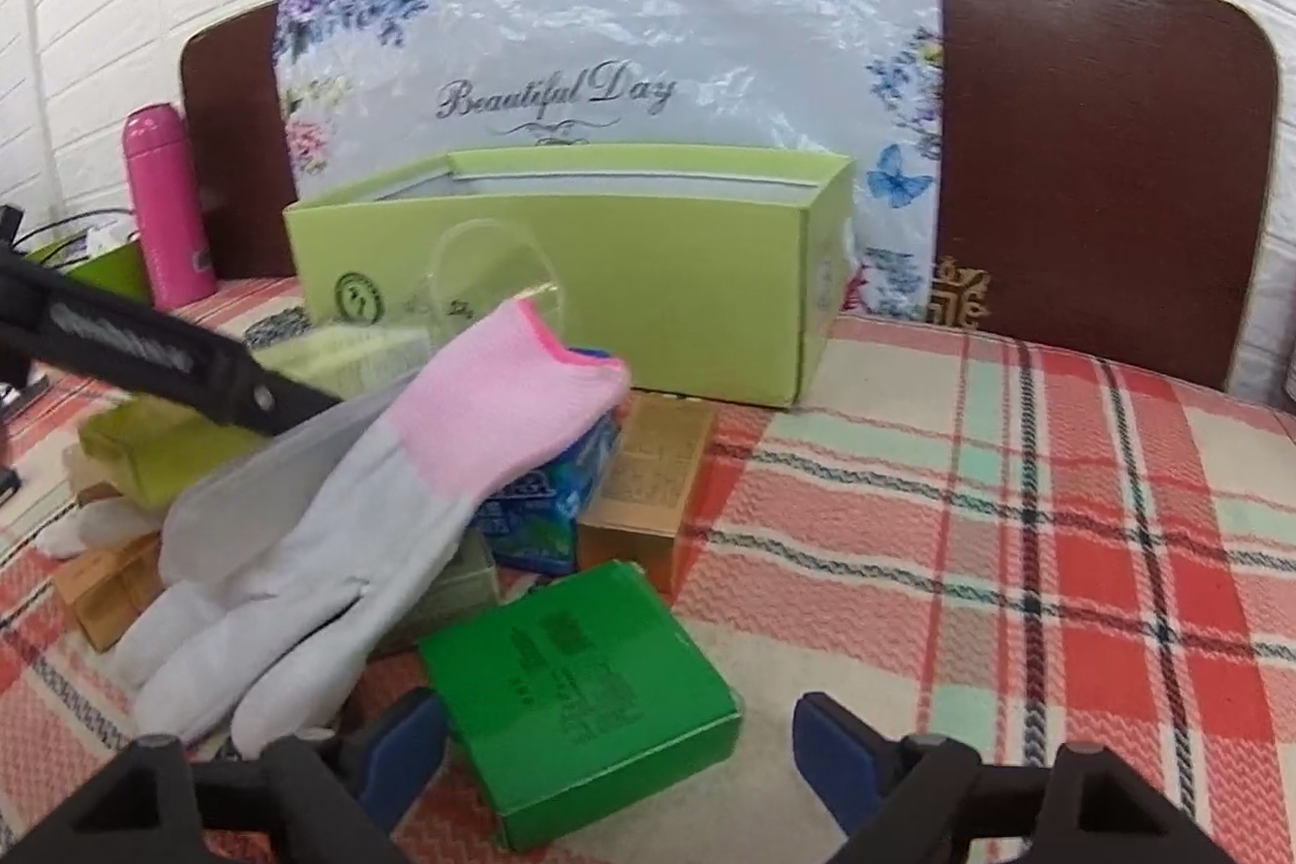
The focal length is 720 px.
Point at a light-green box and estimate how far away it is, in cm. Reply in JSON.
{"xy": [697, 262], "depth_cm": 26.9}
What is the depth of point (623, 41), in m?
0.363
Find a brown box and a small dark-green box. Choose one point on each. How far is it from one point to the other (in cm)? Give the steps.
Brown box: pixel (632, 521), depth ≈ 21.3 cm
Small dark-green box: pixel (578, 695), depth ≈ 16.7 cm
Gap in the image plane ≈ 4.4 cm
Depth gap = 21.3 − 16.7 = 4.6 cm
Total distance = √(gap in the image plane² + depth gap²) = √(4.4² + 4.6²) = 6.4 cm
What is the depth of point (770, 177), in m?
0.376
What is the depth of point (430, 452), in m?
0.186
